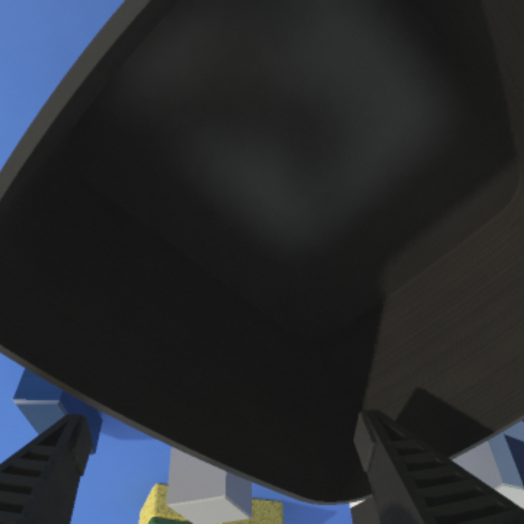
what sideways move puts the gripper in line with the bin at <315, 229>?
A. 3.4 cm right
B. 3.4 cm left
A
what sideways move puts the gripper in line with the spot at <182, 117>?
1.2 cm left
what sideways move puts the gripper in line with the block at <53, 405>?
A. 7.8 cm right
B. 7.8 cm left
B
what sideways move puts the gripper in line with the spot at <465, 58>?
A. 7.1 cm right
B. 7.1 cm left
A
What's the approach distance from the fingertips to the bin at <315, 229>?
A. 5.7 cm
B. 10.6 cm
A
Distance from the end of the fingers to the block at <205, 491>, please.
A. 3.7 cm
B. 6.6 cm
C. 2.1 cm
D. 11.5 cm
D
